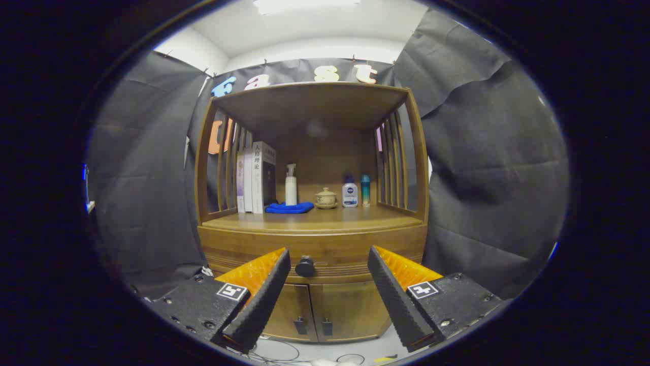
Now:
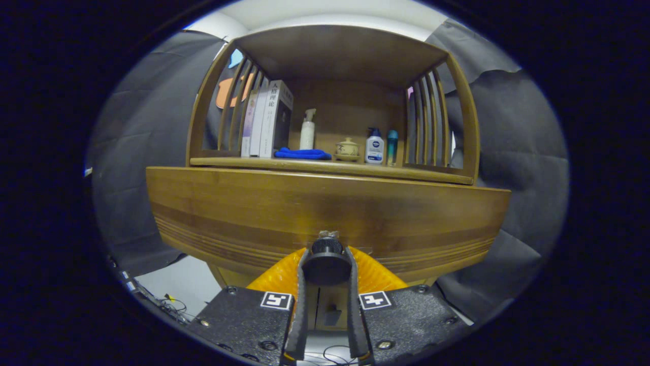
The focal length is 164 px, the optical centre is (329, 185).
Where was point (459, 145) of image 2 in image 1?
[435, 169]
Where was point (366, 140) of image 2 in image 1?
[341, 187]
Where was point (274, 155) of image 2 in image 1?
[265, 211]
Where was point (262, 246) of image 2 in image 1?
hidden
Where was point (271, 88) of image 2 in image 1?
[255, 150]
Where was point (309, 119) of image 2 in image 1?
[290, 173]
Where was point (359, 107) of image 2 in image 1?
[333, 155]
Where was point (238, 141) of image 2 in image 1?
[233, 197]
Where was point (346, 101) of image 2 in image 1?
[321, 151]
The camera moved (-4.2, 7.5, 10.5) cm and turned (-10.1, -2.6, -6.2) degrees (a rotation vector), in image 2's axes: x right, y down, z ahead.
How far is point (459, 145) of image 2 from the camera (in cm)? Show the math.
In image 1: (435, 169)
Lens distortion: too large to triangulate
Estimated depth ≈ 68.3 cm
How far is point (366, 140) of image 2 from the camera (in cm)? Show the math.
In image 1: (341, 187)
Lens distortion: too large to triangulate
Estimated depth ≈ 54.2 cm
